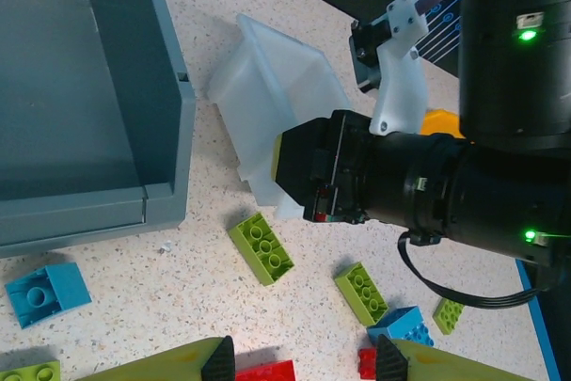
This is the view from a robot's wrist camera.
Would `dist(the blue brick at (55, 289)) > dist(the green brick at (256, 241))` evaluate to true, with dist measured from the camera?
No.
In a mirrored copy of this image, which would be further right, the blue brick at (55, 289) or the green brick at (256, 241)?
The blue brick.
Would an on-camera flash light the green brick at (256, 241) more strongly than the blue brick at (55, 289)?
No.
To pan the camera from the green brick at (256, 241) toward the blue brick at (55, 289), which way should it not turn, left or right?
Right.
